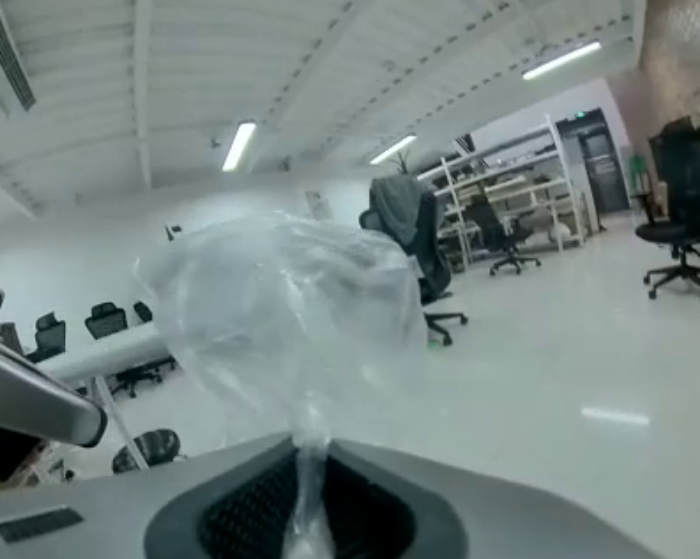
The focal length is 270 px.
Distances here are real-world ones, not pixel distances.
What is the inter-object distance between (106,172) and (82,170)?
0.356 m

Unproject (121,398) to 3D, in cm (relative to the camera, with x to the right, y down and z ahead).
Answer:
(-242.2, 125.7, 205.3)

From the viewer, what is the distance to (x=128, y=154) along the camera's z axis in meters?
2.552

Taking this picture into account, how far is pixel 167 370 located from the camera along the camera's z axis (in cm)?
280.1

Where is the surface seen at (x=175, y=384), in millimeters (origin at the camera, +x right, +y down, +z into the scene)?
(-1758, 1064, 2230)

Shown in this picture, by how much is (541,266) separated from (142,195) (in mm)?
5608

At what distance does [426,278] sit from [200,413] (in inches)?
70.45

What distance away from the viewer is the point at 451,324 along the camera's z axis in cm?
208.2

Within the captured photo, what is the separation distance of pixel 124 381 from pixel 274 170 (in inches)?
161.35

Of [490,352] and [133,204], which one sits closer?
[490,352]

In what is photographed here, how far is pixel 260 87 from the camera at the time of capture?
8.347 feet

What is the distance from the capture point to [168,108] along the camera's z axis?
222.1 centimetres

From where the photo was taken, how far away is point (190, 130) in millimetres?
2747

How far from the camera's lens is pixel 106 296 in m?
2.815

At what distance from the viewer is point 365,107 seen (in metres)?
3.676

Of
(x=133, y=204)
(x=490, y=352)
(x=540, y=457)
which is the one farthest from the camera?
(x=133, y=204)

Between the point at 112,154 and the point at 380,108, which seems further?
the point at 380,108

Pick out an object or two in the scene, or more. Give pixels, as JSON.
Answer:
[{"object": "bag", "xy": [274, 296]}]
